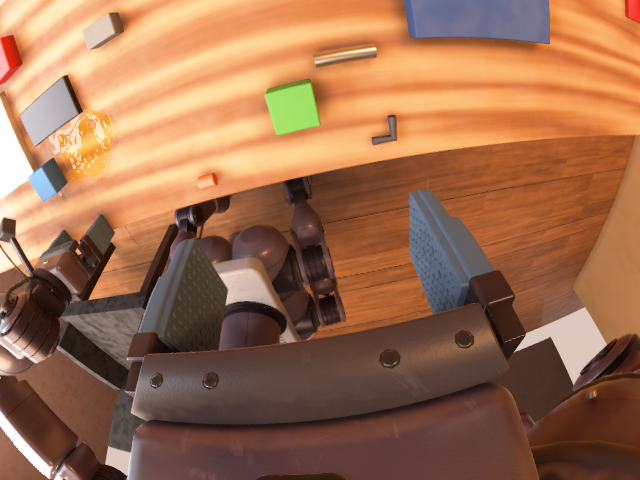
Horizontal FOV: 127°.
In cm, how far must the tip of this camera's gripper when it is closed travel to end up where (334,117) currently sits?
20.8

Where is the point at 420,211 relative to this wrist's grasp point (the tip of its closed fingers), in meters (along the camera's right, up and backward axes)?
(0.044, 0.014, 0.026)

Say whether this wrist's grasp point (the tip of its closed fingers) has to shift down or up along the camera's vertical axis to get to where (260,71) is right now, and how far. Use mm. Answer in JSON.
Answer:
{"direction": "up", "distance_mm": 171}

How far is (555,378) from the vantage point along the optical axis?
92.85 inches

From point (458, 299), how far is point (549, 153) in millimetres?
1605

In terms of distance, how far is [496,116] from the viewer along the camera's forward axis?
29.0 cm

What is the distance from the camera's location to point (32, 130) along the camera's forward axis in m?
0.226

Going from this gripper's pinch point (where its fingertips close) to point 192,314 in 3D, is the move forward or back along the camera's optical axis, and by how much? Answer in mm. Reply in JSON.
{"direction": "back", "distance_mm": 26}

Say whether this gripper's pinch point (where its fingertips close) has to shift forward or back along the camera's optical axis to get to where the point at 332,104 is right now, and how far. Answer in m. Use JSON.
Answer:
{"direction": "forward", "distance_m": 0.149}

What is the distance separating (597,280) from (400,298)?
6.079ft

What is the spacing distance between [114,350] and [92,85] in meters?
1.315

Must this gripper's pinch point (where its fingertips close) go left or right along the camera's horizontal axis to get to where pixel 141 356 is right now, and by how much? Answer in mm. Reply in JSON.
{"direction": "left", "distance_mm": 52}

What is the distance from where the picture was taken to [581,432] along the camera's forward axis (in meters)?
0.057

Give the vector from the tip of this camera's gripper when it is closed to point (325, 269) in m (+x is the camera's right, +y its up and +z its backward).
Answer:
(0.020, -0.072, -0.597)

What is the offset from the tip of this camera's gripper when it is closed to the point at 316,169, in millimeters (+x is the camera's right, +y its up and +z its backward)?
(2, 85, -199)

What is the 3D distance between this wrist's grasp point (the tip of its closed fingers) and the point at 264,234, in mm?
585

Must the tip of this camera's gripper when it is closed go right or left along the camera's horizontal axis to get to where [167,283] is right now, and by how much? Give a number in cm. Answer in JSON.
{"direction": "left", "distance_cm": 5.4}

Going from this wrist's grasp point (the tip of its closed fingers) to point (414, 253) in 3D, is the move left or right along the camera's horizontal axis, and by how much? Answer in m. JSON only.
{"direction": "right", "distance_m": 0.049}

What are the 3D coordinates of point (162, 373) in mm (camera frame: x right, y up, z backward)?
(-43, -36, -65)

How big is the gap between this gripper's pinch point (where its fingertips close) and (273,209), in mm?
1141
